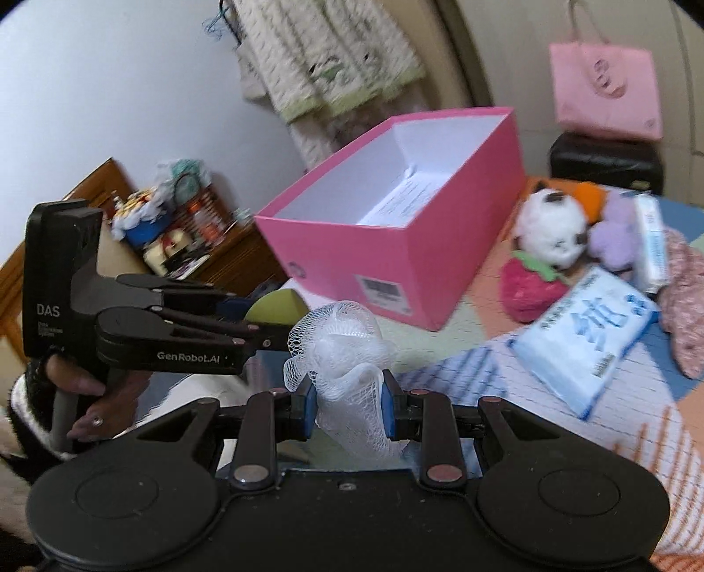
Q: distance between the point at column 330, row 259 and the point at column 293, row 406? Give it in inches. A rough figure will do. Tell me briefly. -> Looks like 8 inches.
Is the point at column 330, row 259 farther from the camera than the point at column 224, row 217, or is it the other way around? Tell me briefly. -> the point at column 224, row 217
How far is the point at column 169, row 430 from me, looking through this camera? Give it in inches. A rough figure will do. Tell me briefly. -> Roughly 3 inches.
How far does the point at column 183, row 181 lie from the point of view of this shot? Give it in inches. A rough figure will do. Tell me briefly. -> Estimated at 46 inches.
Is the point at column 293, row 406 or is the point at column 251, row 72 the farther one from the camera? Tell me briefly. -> The point at column 251, row 72 is more distant.
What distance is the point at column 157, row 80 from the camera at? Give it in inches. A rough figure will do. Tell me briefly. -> The point at column 157, row 80 sits about 39 inches away.
